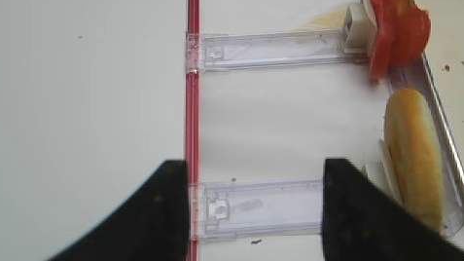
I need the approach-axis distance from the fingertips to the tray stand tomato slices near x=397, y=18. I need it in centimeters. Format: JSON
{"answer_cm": 25.5}
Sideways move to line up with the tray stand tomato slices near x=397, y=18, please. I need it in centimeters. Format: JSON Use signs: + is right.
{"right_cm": 11.2}
